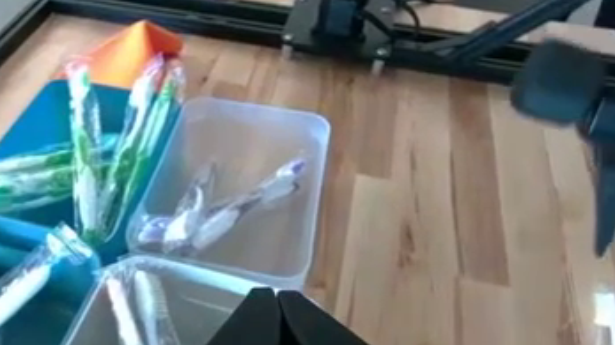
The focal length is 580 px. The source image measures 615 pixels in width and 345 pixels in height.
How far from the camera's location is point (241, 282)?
13.60 inches

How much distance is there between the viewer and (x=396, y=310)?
441 mm

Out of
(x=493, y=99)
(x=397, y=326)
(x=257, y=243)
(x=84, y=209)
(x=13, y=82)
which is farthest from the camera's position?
(x=493, y=99)

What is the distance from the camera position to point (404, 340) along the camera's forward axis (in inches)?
16.62

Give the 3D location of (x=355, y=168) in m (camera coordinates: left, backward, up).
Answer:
(-0.043, -0.561, 0.002)

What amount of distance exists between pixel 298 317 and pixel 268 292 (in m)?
0.014

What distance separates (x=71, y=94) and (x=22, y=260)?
7.26 inches

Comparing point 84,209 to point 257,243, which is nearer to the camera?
point 84,209

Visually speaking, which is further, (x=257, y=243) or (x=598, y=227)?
(x=257, y=243)

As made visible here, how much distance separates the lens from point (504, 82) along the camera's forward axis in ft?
2.304

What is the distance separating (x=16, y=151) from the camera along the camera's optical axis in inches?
18.11

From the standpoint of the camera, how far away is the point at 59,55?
25.46 inches

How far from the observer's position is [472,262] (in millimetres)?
489

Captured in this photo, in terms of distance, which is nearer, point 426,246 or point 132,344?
point 132,344

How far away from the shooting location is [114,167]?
441 mm

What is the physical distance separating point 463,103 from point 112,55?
0.377 meters

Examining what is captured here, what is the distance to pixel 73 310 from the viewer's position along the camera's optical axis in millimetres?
381

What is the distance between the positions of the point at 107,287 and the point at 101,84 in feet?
0.785

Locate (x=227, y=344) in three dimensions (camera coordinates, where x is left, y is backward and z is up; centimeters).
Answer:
(1.1, -7.8, -2.4)

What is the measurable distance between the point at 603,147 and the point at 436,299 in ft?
0.559

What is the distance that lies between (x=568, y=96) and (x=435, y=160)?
0.253 metres

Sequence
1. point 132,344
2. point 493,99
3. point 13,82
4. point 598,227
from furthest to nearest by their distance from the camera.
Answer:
point 493,99, point 13,82, point 598,227, point 132,344

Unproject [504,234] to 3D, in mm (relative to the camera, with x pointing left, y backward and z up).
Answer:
(-166, -519, -55)
